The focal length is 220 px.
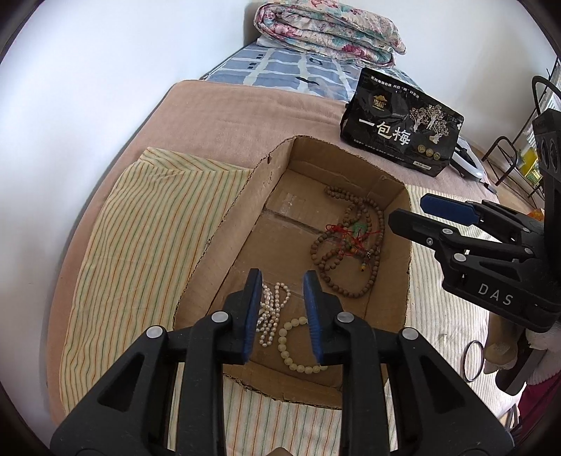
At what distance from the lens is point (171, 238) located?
0.223 m

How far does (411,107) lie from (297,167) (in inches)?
9.93

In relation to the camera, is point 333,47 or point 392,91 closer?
point 392,91

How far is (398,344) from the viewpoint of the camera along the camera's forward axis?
61 millimetres

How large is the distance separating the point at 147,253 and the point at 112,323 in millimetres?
94

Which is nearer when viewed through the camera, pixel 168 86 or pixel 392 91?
pixel 392 91

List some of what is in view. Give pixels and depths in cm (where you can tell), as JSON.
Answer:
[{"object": "white pearl strand", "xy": [272, 312]}, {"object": "cream bead bracelet", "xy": [291, 347]}, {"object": "thin dark ring", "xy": [472, 361]}, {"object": "striped cloth", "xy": [140, 228], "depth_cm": 22.3}, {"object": "open cardboard box", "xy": [277, 165], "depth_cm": 26.1}, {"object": "long brown wooden bead necklace", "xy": [351, 246]}]

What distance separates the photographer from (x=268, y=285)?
0.699 ft

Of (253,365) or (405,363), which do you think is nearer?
(405,363)

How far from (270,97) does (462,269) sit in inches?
19.03

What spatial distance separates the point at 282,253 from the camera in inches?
9.25

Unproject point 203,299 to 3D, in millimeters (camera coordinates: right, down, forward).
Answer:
(-68, 68, 171)

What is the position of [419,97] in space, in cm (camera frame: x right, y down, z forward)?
(25.0, -22.3, 28.4)

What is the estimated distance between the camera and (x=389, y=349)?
2.40 inches

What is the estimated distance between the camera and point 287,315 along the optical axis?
0.198 metres

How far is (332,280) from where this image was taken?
0.226 metres

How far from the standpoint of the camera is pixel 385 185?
0.848ft

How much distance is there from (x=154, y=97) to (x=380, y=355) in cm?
53.3
